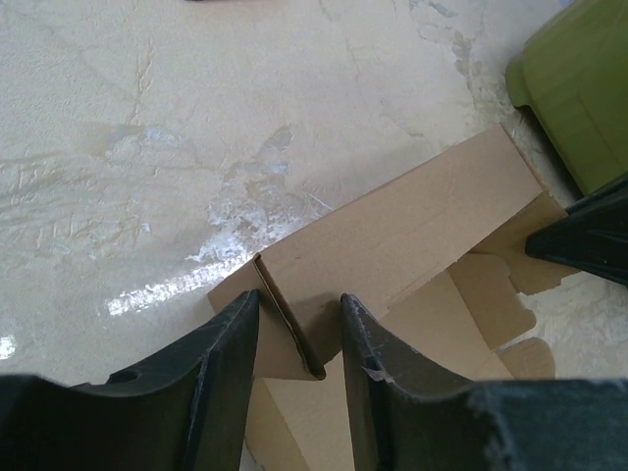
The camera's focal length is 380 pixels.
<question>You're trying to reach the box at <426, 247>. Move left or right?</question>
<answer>Relative to the end effector, the box at <426, 247> falls on the right.</answer>
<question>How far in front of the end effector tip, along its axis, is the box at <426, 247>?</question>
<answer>For the fingertips to be even with the box at <426, 247>, the arm must advance 33 millimeters.</answer>
